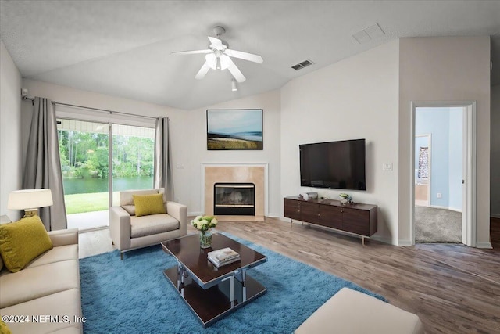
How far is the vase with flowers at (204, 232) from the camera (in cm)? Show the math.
Endpoints: (204, 215), (204, 248)
Real size: about 36.2 cm
Size in pixels = 248 - 215 = 33 px
Focal length: about 210 px
Distance from the camera = focal length * real size / size in pixels = 210 * 36.2 / 33 = 230.4 cm
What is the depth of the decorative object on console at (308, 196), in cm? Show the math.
Endpoints: (300, 196), (317, 193)
Real size: about 34.3 cm
Size in pixels = sqrt((317 - 300)^2 + (196 - 193)^2) = 17 px
Distance from the camera = focal length * real size / size in pixels = 210 * 34.3 / 17 = 423.7 cm
